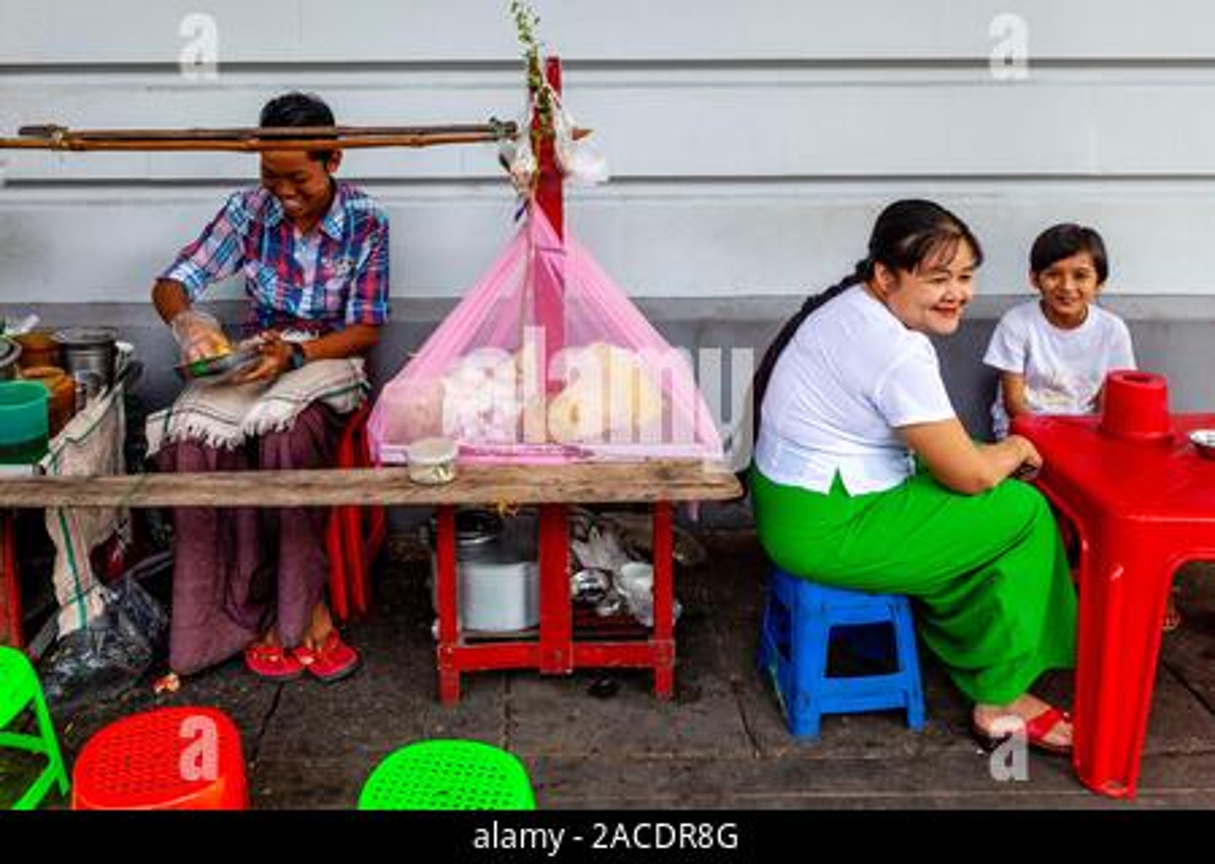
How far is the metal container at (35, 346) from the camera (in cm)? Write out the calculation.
Endpoints: (20, 348), (58, 348)
Real size ≈ 11.4 cm
Size in the image = 58 − 20 = 38 px
Focal length ≈ 1420 px
Distance = focal length × real size / size in the image = 1420 × 11.4 / 38 = 426.0 cm
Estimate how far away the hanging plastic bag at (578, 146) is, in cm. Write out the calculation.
Endpoints: (552, 95), (601, 183)
Real size ≈ 25.7 cm
Size in the image = √((601 − 552)² + (183 − 95)²) = 101 px
Distance = focal length × real size / size in the image = 1420 × 25.7 / 101 = 361.3 cm
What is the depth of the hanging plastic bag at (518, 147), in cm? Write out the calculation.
Endpoints: (530, 108), (522, 196)
Real size ≈ 22.5 cm
Size in the image = √((530 − 522)² + (196 − 108)²) = 88 px
Distance = focal length × real size / size in the image = 1420 × 22.5 / 88 = 363.1 cm
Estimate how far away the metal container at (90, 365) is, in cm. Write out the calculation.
Endpoints: (87, 328), (88, 396)
Real size ≈ 20.8 cm
Size in the image = √((88 − 87)² + (396 − 328)²) = 68 px
Distance = focal length × real size / size in the image = 1420 × 20.8 / 68 = 434.4 cm
